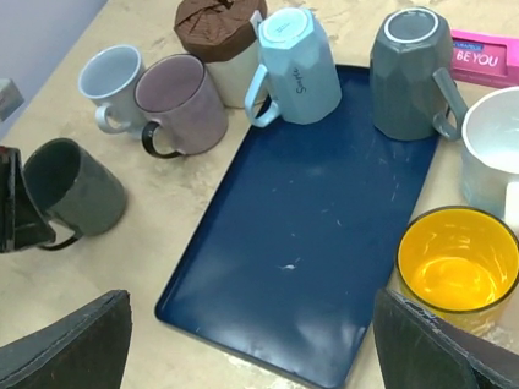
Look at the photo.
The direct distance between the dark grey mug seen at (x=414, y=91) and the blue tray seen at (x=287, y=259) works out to 203 mm.
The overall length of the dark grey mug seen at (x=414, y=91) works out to 125 mm.
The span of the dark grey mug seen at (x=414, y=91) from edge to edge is 73 mm.
